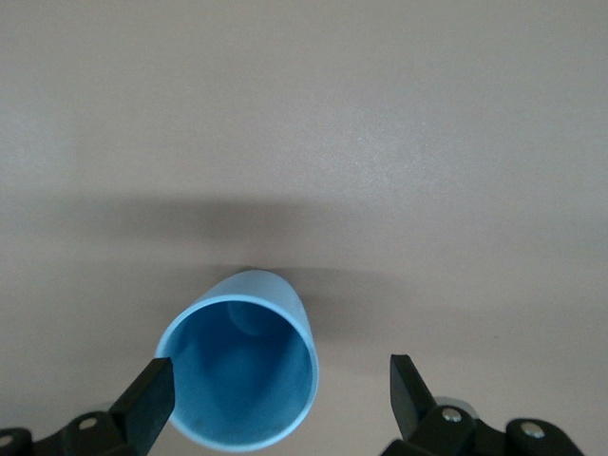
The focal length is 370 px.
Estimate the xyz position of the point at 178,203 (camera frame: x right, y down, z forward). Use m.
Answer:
(-0.093, -0.019, 0.266)

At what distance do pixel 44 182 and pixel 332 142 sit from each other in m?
0.21

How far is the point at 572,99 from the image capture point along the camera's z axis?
0.836 feet

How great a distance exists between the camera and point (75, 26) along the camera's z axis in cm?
24.9

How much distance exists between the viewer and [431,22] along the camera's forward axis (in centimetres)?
24.8

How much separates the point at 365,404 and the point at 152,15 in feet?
1.06

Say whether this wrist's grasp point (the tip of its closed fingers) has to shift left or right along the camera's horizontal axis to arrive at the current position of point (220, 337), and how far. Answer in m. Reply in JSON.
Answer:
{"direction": "left", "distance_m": 0.046}

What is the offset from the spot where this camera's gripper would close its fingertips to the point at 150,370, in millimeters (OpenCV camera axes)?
(-47, -8, -28)

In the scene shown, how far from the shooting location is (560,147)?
25.9 centimetres

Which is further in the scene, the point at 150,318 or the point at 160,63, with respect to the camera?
the point at 150,318

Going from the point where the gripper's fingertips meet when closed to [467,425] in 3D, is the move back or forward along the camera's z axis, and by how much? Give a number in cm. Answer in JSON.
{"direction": "back", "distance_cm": 6.4}

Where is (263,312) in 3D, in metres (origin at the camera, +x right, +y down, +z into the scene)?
(-0.032, 0.061, 0.272)

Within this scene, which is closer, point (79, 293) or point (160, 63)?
point (160, 63)

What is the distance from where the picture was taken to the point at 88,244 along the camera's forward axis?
0.27 metres

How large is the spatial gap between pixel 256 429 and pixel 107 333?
0.16m

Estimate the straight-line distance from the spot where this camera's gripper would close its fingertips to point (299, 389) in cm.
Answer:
3.2

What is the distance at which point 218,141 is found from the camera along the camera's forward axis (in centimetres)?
26.0

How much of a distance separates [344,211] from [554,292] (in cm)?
17.0

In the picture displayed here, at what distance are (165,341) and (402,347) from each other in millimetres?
183

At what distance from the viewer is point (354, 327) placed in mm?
278

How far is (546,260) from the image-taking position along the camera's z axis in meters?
0.27

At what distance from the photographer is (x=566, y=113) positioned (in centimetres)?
25.6

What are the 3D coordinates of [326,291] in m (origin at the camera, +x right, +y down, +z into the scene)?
(0.015, 0.046, 0.274)
